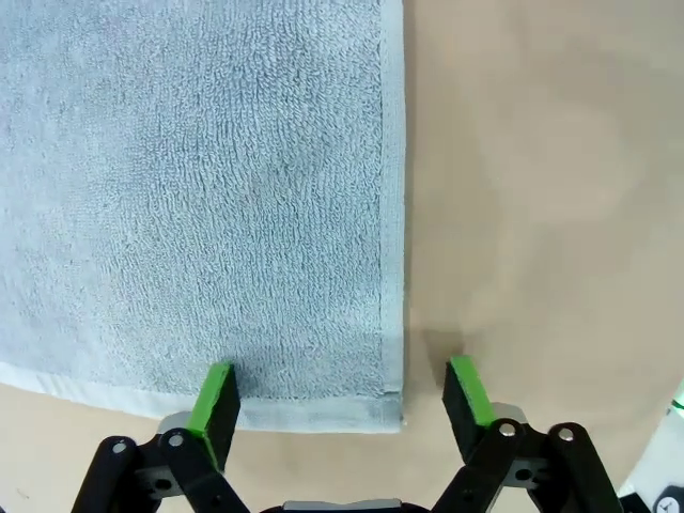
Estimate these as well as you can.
Give the depth of the spot at (619, 404) relative to the camera. Roughly is fine. Say it as you would aloud.
Answer:
Fifteen centimetres.
How far is the spot at (260, 437) from the spot at (619, 404)? Roughly is fine. Say it as you would aloud.
Answer:
Eighteen centimetres.
How far back from the lens is the spot at (308, 290)? Roughly is fine. Say it as you would aloud.
Answer:
Thirteen centimetres.
How far back from the lens is the spot at (134, 421)? Roughly is fine. Say it as you would aloud.
Answer:
Sixteen centimetres.
Is the spot at (445, 283) nearer to the point the photo was taken from than the spot at (260, 437)? Yes or no?
Answer:
Yes.
